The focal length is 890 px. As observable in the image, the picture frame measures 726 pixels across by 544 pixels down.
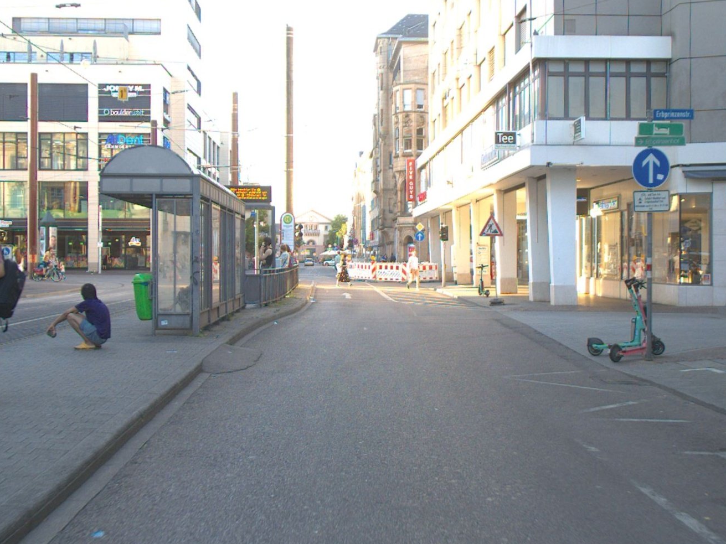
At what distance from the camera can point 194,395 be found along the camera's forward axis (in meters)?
9.81

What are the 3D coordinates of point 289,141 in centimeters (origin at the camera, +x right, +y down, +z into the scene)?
(-381, -649, 4654)

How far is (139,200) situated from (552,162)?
14.4 metres

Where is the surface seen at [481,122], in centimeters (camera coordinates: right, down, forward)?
(512, -619, 3864)

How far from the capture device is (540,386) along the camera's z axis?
36.2ft

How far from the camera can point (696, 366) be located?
1284 cm

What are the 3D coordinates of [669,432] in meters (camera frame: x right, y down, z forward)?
(2.80, 1.40, 8.19)

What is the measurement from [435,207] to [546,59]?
24679 mm

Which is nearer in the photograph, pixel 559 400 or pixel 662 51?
pixel 559 400

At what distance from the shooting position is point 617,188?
33.3 metres

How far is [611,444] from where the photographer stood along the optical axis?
299 inches

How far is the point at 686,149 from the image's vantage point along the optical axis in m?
26.7

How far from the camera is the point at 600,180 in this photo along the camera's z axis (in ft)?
110

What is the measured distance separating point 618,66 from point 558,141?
10.0 ft

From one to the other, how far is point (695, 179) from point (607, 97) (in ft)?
11.9

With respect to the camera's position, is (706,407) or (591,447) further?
(706,407)

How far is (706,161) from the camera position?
2647 cm

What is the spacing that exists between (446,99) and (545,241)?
82.4 ft

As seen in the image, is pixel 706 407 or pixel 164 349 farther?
pixel 164 349

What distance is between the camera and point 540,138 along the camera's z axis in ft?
91.6

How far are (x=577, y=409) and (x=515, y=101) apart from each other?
23889mm

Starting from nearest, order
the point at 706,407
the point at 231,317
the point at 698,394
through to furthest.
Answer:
the point at 706,407, the point at 698,394, the point at 231,317

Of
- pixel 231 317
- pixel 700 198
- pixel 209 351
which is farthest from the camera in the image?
pixel 700 198
